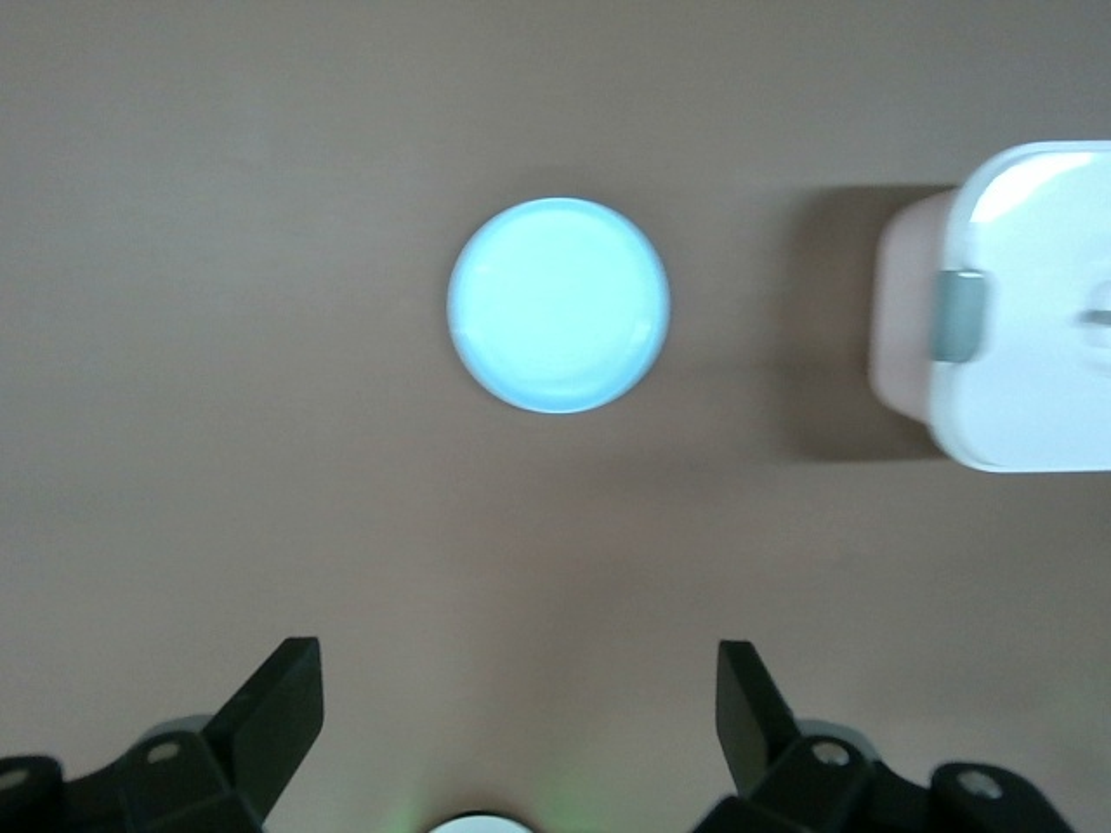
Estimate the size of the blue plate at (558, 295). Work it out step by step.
Actual size ≈ 19.4 cm
Edge pixels: (448, 305), (669, 305)
Apparent size = 669 - 448 = 221 px
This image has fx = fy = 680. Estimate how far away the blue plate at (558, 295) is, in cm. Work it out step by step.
Distance from the camera = focal length · actual size / apparent size = 680 · 19.4 / 221 = 59.7 cm
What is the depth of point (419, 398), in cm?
61.2
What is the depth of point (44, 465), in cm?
59.4
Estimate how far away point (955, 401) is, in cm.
49.0
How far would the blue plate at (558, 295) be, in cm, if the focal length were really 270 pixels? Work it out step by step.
Distance from the camera = focal length · actual size / apparent size = 270 · 19.4 / 221 = 23.7 cm
